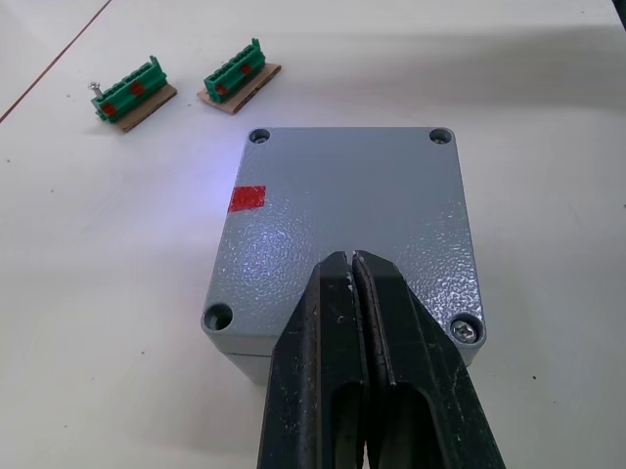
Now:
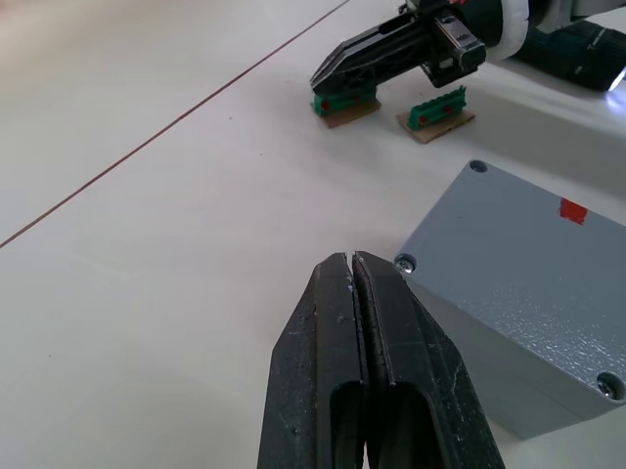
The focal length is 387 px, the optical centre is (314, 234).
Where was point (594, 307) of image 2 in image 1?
[381, 248]
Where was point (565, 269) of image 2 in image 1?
[346, 214]
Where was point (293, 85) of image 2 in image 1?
[75, 98]
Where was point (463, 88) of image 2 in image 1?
[255, 41]
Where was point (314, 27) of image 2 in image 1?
[91, 24]
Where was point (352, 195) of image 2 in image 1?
[164, 201]
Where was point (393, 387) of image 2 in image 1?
on the gripper
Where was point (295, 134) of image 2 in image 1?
[87, 153]
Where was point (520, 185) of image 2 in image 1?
[290, 132]
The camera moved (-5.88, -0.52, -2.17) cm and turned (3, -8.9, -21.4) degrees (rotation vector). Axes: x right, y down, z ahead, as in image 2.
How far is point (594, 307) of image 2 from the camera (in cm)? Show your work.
Match in image 1: (381, 248)
Lens distortion: small
Corrected for the turn = (381, 248) rotated by (-3, 8.9, 21.4) degrees = (430, 305)
Shift in x = 430 - 594 = -164 px
Pixels from centre = 430 - 314 = 116 px
Depth = (focal length * move right - pixels from centre * move ahead) / shift = (387 * (-5.88) - 116 * (-2.17)) / (-164) = (-2275.56 - (-251.72)) / (-164) = -2023.84 / (-164) = 12.3 cm
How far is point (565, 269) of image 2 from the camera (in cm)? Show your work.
Match in image 1: (346, 214)
Lens distortion: small
Corrected for the turn = (346, 214) rotated by (-3, 8.9, 21.4) degrees = (408, 258)
Shift in x = 408 - 565 = -157 px
Pixels from centre = 408 - 314 = 94 px
Depth = (focal length * move right - pixels from centre * move ahead) / shift = (387 * (-5.88) - 94 * (-2.17)) / (-157) = (-2275.56 - (-203.98)) / (-157) = -2071.58 / (-157) = 13.2 cm
